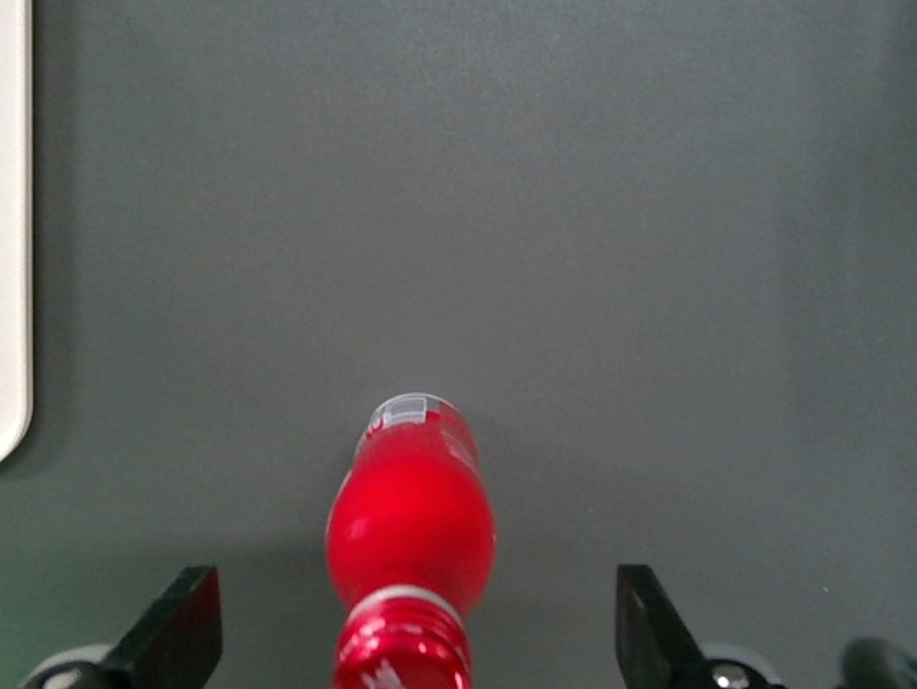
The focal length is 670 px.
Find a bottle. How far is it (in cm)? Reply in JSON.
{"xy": [412, 524], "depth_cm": 18.0}
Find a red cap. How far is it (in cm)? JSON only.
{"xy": [403, 675], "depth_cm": 13.7}
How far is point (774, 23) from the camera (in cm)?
30.0
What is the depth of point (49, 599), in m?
0.309
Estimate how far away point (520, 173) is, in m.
0.301
